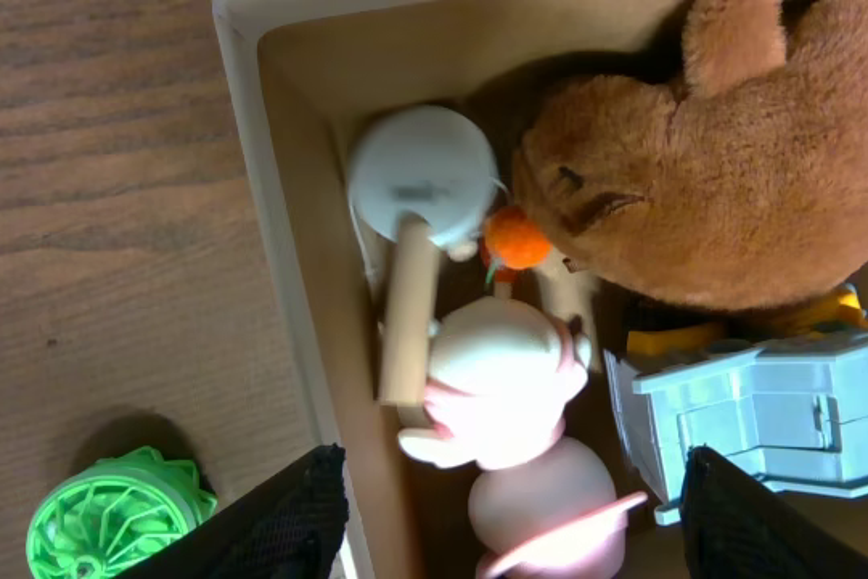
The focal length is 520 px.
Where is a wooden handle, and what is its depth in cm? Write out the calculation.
Location: (417, 254)
Endpoints: (399, 404), (419, 220)
Size in pixels = √((419 - 399)² + (404 - 220)²) = 185 px
Physical size ≈ 6.2 cm
Distance = focal length · physical size / size in pixels = 520 · 6.2 / 185 = 17.4 cm
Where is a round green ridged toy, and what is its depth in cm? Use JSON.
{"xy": [132, 504], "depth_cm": 17.4}
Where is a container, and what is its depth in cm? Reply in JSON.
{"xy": [335, 61], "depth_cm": 12.5}
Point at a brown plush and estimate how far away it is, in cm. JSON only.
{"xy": [724, 195], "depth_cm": 13.5}
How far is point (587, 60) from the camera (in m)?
0.158
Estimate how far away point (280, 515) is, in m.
0.072
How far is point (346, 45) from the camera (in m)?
0.116
